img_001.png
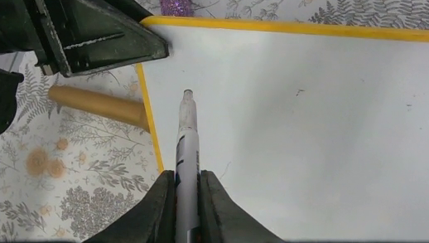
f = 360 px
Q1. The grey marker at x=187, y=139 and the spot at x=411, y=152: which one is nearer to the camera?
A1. the grey marker at x=187, y=139

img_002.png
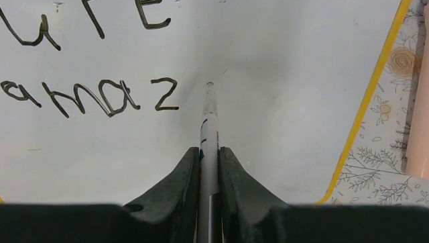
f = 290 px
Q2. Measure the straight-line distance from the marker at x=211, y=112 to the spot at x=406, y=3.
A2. 14.3 centimeters

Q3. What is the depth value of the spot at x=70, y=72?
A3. 20.6 centimeters

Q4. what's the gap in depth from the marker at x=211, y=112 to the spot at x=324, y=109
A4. 8.1 centimeters

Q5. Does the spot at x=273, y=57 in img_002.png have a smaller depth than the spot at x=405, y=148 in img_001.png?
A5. yes

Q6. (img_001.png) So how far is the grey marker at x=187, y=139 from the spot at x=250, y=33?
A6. 12.9 centimeters

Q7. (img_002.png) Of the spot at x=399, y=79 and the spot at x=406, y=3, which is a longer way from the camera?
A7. the spot at x=399, y=79

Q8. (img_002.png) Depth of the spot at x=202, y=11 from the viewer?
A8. 18.4 centimeters

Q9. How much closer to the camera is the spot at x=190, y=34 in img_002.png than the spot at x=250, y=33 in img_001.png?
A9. 6.3 centimeters

